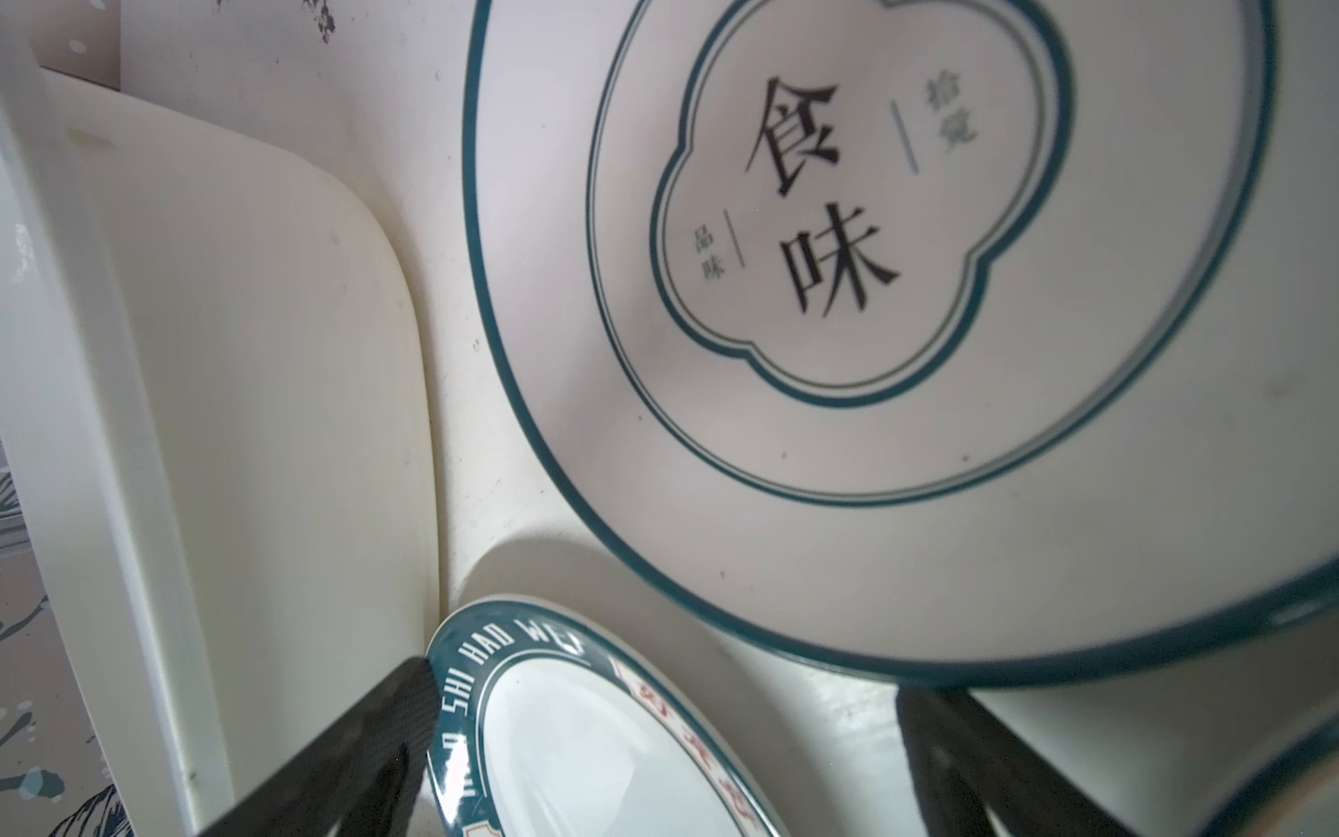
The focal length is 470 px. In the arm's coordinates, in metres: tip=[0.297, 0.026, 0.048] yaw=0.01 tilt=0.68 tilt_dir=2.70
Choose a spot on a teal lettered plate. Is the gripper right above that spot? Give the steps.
Teal lettered plate: pixel (574, 745)
Spot straight below the gripper: (746, 592)
Error right in the image ~ -0.061 m
Error up in the image ~ -0.072 m
Image right, in the arm's axes = (cos(yaw), sin(yaw)) = (cos(0.01), sin(0.01)) = (1.000, 0.010)
Image up, in the arm's axes = (-sin(yaw), cos(yaw)) = (-0.010, 1.000)
Move = error right * image right + error up * image up = -0.061 * (1.000, 0.010) + (-0.072) * (-0.010, 1.000) = (-0.060, -0.073) m
New position = tip + move = (0.297, 0.026) + (-0.060, -0.073) = (0.237, -0.047) m
Distance to move = sqrt((-0.060)**2 + (-0.073)**2) = 0.094 m
Lined up (within 0.02 m)? 0.094 >= 0.02, so no
